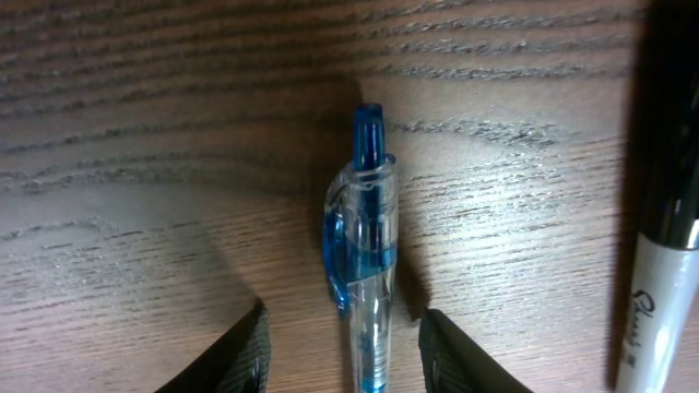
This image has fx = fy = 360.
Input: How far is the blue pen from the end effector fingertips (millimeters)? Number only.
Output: 38
